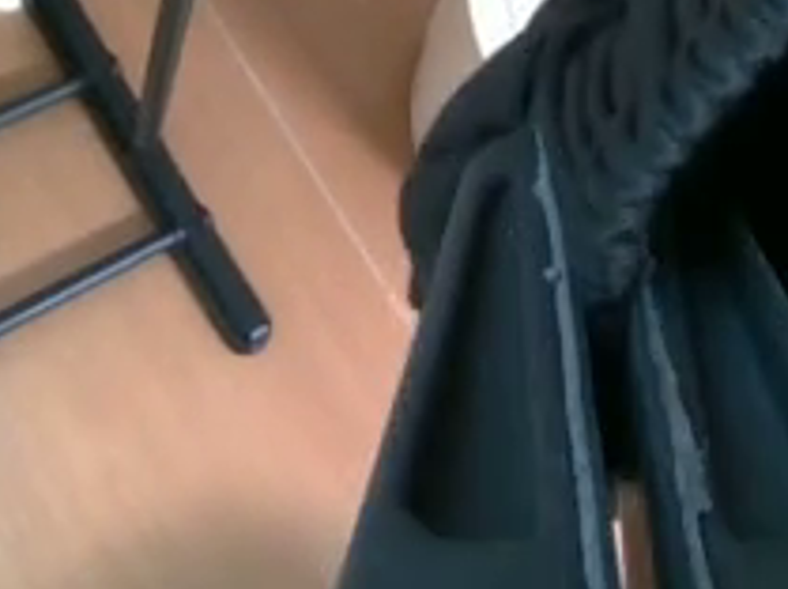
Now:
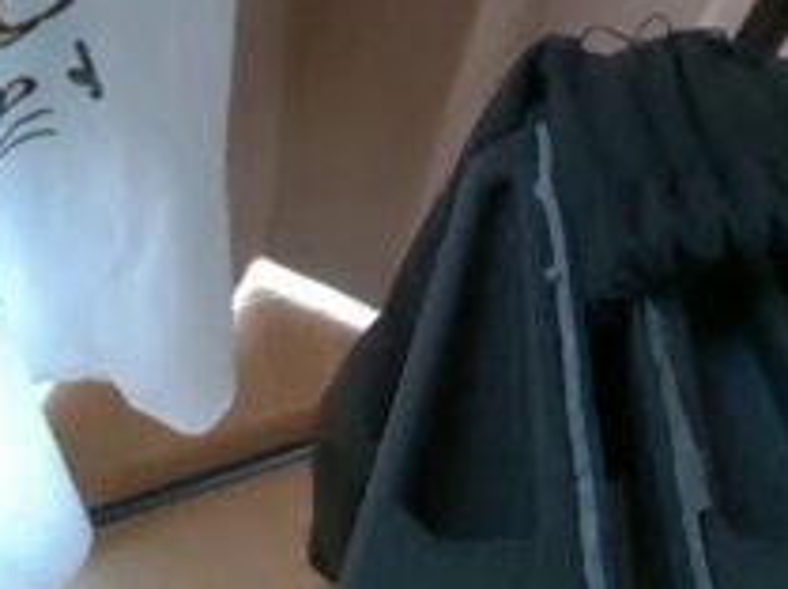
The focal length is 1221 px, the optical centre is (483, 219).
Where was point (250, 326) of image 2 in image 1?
out of view
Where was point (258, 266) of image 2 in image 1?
out of view
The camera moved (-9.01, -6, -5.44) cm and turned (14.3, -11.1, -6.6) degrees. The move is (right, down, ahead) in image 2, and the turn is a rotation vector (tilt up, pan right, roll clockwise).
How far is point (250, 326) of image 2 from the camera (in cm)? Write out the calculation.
Match in image 1: out of view, so can't triangulate
Estimated depth ≈ 126.5 cm
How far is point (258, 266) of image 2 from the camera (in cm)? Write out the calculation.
Match in image 1: out of view, so can't triangulate
Estimated depth ≈ 119.6 cm
